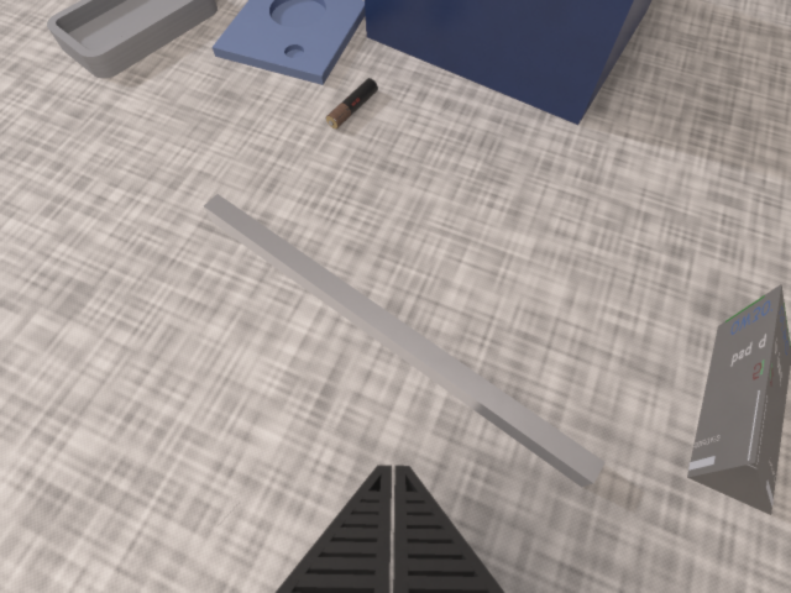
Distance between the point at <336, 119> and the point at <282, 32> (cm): 9.7 centimeters
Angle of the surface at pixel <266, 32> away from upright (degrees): 90°
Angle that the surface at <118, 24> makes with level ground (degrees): 0°
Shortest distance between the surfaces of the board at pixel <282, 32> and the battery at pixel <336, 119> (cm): 2.6 centimeters
